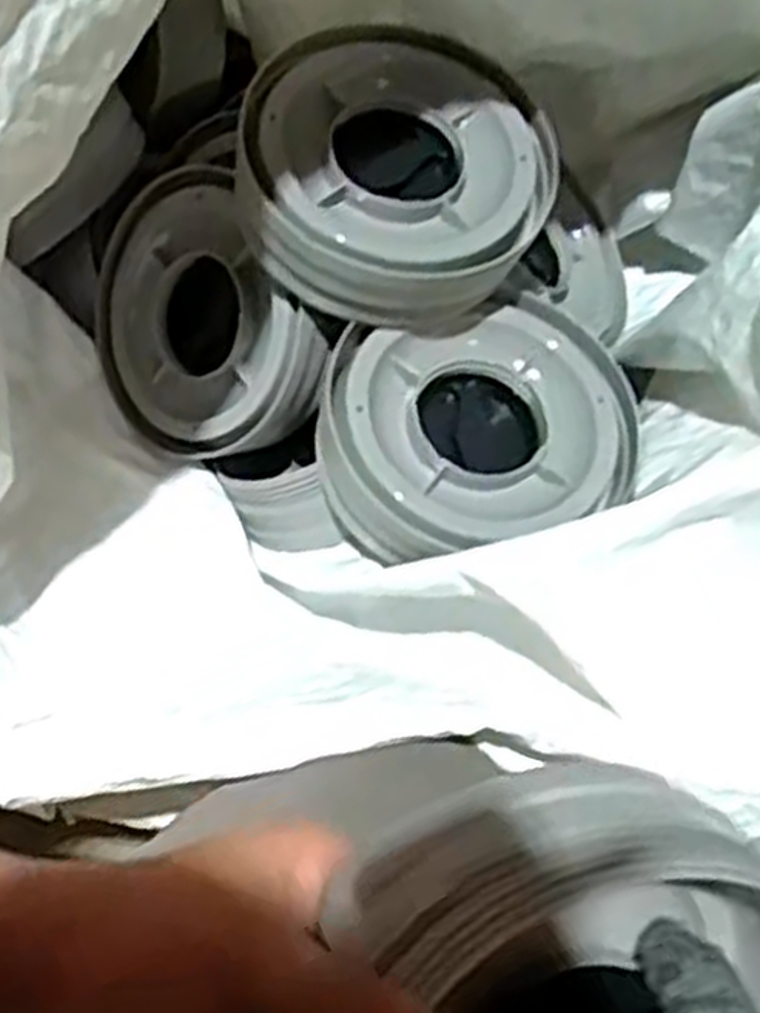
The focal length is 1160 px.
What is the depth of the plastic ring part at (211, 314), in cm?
69.1
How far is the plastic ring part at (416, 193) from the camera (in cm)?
60.9
